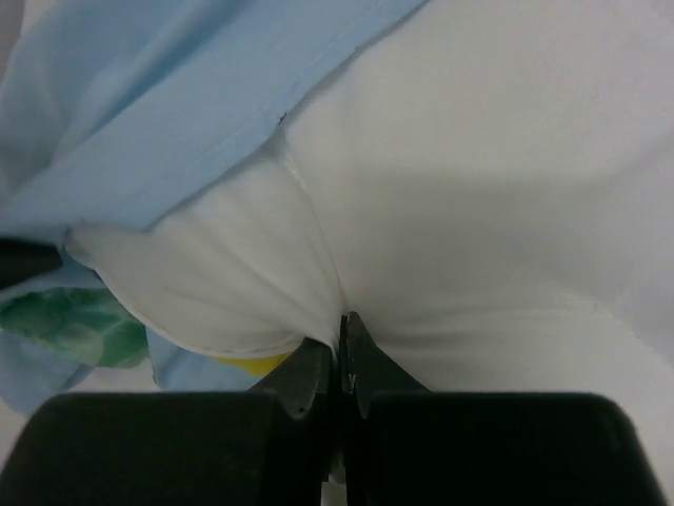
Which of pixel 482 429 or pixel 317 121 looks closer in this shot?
pixel 482 429

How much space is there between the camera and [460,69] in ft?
0.465

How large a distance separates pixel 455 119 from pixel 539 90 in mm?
29

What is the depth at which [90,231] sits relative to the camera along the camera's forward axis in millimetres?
173

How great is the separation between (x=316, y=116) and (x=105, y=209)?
90 millimetres

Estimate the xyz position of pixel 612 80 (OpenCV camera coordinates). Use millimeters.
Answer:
(89, -57, 134)

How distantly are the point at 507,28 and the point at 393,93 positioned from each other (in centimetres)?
4.3

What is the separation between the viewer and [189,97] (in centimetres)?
15.8

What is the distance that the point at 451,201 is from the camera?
0.474 feet

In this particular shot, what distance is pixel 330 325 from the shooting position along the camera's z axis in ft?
0.419

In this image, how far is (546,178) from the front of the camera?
13.7 centimetres

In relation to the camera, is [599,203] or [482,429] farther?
[599,203]

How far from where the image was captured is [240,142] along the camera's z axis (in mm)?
154

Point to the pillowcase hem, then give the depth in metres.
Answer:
(158, 116), 0.160 metres

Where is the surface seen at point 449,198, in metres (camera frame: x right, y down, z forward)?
(0.037, -0.020, 0.144)

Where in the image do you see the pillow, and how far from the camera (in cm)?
(474, 158), 14.2 cm

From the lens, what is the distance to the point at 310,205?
16.0 cm

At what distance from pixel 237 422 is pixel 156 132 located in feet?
0.510
